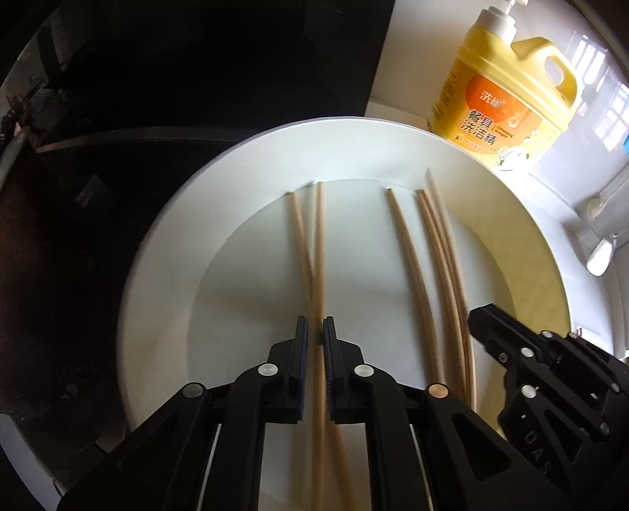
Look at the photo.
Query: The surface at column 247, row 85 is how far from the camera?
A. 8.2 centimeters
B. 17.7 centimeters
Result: B
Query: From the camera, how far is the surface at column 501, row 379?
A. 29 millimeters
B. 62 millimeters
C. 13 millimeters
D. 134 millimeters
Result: D
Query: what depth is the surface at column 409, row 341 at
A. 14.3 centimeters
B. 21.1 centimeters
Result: A
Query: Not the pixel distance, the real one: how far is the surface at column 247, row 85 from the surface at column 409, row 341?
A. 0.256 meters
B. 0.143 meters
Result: A
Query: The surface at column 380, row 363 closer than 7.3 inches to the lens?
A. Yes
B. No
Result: A
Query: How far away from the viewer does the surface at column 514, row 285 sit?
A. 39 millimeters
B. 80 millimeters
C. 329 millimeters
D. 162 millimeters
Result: D
